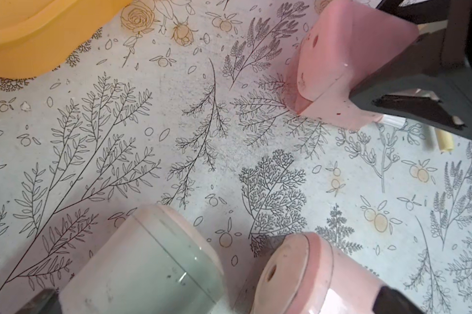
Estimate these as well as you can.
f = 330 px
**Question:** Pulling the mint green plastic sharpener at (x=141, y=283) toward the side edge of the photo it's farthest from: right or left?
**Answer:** Right

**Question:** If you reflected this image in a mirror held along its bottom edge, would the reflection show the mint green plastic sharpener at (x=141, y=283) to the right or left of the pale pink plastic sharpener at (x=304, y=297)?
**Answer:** Left

